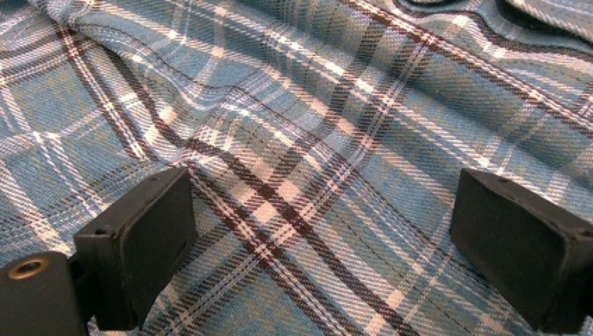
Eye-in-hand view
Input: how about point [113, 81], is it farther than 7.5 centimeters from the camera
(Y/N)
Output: Y.
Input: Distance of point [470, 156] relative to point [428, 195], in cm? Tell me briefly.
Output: I'd say 1.7 centimeters.
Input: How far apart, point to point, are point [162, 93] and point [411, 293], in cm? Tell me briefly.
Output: About 11.3 centimeters apart.
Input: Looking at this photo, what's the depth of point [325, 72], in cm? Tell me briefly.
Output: Looks like 10.6 centimeters.
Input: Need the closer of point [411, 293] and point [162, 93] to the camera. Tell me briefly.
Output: Point [411, 293] is nearer.
